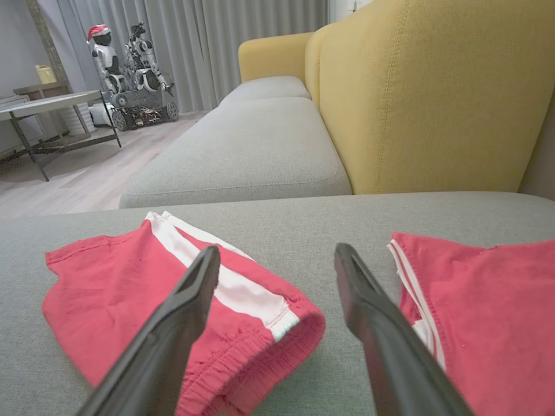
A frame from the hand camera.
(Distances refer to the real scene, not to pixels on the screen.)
Estimate the distance that separates the spot at pixel (83, 124) and the spot at pixel (185, 325). Use a full sentence.

A string stretched from the spot at pixel (83, 124) to the spot at pixel (185, 325) would measure 11.9 ft.

Give me the depth of the spot at pixel (8, 164). Use a full sentence.

The range from the camera to the spot at pixel (8, 164) is 7.7 ft.

From where this photo was taken, how far away is the spot at pixel (176, 194)? Tell me briefly.

The depth of the spot at pixel (176, 194) is 2.1 ft.

Which one is deeper in the image, the spot at pixel (185, 325) or the spot at pixel (117, 70)? Use a full sentence.

Between the spot at pixel (117, 70) and the spot at pixel (185, 325), the more distant from the lens is the spot at pixel (117, 70).

